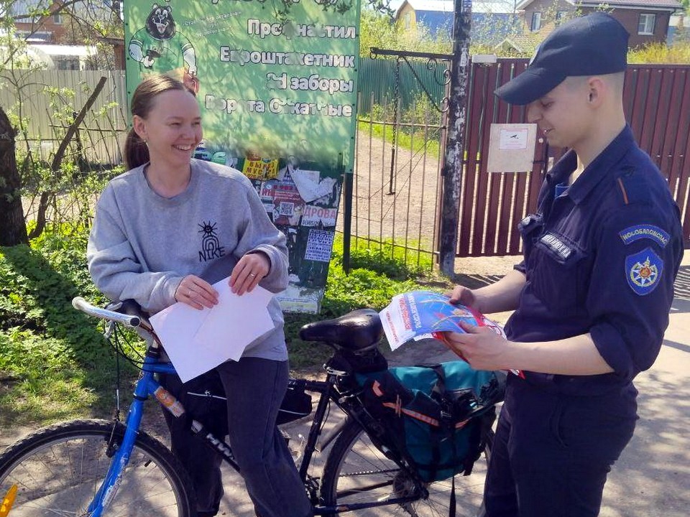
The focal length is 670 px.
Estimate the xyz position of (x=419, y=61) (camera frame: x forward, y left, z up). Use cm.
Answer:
(1205, -135, 357)

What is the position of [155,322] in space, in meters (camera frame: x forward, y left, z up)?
(2.07, 0.59, -0.20)

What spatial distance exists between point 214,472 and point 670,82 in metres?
6.09

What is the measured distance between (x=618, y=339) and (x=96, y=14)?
274 inches

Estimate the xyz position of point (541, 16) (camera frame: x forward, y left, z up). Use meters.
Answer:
(44.28, -13.07, 16.13)

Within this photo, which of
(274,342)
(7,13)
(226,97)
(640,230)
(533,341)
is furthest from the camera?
(7,13)

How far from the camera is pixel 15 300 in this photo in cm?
508

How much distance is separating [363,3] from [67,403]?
3754mm

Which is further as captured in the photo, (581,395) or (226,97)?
(226,97)

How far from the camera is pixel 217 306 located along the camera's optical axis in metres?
2.11

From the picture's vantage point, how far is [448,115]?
19.8 feet

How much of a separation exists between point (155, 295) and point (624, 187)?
1.38 m

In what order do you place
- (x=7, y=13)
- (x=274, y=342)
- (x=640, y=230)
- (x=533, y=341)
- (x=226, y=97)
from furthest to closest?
(x=7, y=13) > (x=226, y=97) > (x=274, y=342) > (x=533, y=341) > (x=640, y=230)

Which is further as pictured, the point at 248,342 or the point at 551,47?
the point at 248,342

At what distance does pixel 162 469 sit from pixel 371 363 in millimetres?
861

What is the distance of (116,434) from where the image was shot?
2289mm

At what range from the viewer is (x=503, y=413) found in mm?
2189

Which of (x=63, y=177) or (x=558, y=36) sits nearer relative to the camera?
(x=558, y=36)

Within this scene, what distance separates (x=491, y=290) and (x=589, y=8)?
120ft

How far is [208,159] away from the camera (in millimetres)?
5055

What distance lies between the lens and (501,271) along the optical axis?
6922 mm

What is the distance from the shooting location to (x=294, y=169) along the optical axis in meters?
5.07

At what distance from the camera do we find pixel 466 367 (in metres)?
2.64
